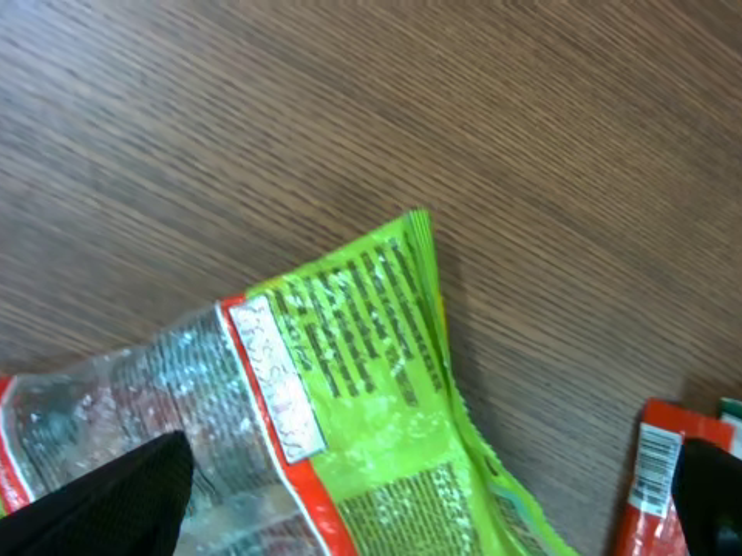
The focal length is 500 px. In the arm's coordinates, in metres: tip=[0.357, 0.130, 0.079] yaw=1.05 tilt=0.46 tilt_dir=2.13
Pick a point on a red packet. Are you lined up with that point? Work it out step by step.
Red packet: at (656, 518)
Spot straight below the gripper: (388, 385)
Offset right in the image ≈ 0.109 m
Offset up in the image ≈ -0.062 m
Image right, in the arm's axes = (cos(yaw), sin(yaw)) = (cos(1.05), sin(1.05)) = (0.498, 0.867)
Image up, in the arm's axes = (-sin(yaw), cos(yaw)) = (-0.867, 0.498)
Move = offset right × image right + offset up × image up = 0.109 × (0.498, 0.867) + (-0.062) × (-0.867, 0.498) = (0.108, 0.064) m
New position = tip + move = (0.357, 0.130) + (0.108, 0.064) = (0.465, 0.194) m
Length of the move = √(0.108² + 0.064²) = 0.126 m
Lined up (within 0.02 m)? 0.126 ≥ 0.02, so no
